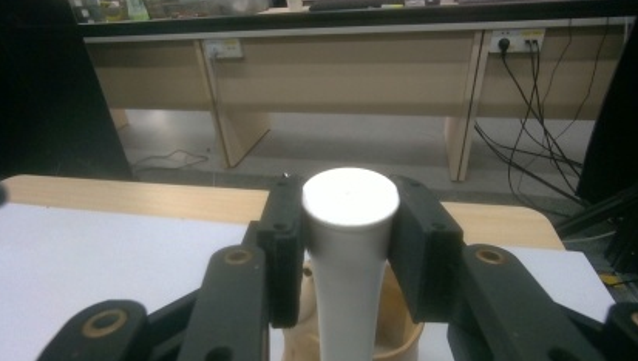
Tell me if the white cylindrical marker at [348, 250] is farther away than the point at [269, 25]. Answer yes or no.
no
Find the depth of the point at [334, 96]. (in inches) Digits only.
61.4
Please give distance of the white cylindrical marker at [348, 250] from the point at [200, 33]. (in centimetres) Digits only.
159.4
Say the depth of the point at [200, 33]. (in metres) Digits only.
1.444
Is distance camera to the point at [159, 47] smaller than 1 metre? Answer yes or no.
no
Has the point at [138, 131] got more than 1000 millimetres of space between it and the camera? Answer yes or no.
yes
